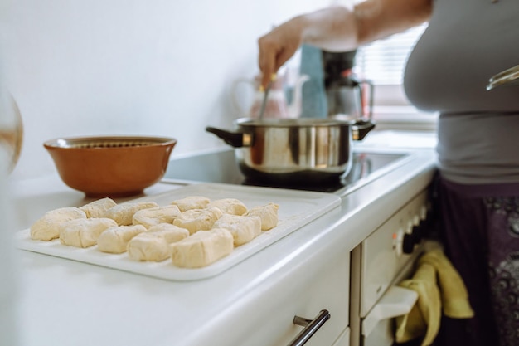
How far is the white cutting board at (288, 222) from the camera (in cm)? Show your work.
Opposite edges: (17, 242), (339, 198)
Real size ≈ 34.3 cm
Size in the image = √((339 − 17)² + (242 − 198)²) = 325 px
Focal length ≈ 470 px
Distance = focal length × real size ÷ size in the image = 470 × 34.3 ÷ 325 = 49.6 cm
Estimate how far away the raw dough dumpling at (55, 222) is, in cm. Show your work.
Opposite edges: (32, 239), (77, 208)
Real size ≈ 5.6 cm
Size in the image = √((77 − 32)² + (239 − 208)²) = 55 px
Distance = focal length × real size ÷ size in the image = 470 × 5.6 ÷ 55 = 47.9 cm
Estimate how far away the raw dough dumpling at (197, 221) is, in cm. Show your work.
Opposite edges: (173, 224), (221, 211)
Real size ≈ 5.1 cm
Size in the image = √((221 − 173)² + (224 − 211)²) = 50 px
Distance = focal length × real size ÷ size in the image = 470 × 5.1 ÷ 50 = 47.9 cm
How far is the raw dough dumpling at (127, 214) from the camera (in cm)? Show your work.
Opposite edges: (108, 209), (157, 206)
Real size ≈ 5.3 cm
Size in the image = √((157 − 108)² + (209 − 206)²) = 49 px
Distance = focal length × real size ÷ size in the image = 470 × 5.3 ÷ 49 = 50.8 cm
